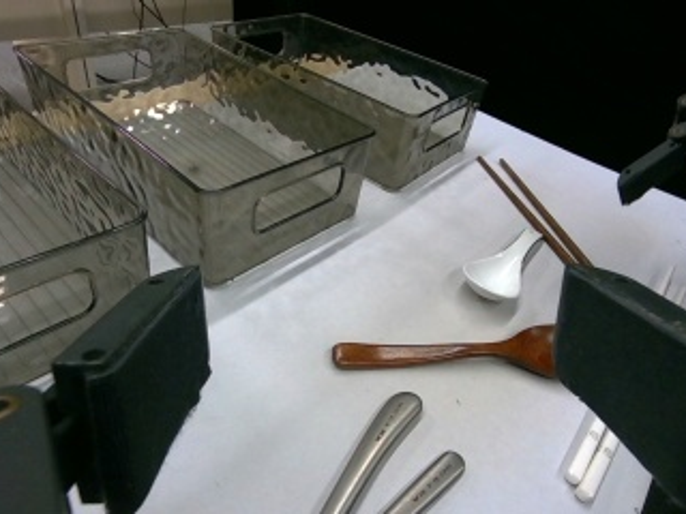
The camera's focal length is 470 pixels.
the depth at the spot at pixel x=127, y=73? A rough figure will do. Looks like 45 cm.
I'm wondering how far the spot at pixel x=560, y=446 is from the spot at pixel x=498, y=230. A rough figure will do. I get 20 cm.
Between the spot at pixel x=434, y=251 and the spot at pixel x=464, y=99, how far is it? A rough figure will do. 17 cm or so.
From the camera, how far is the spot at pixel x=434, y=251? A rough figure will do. Looks like 37 cm.
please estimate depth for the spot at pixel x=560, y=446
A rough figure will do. Around 26 cm.
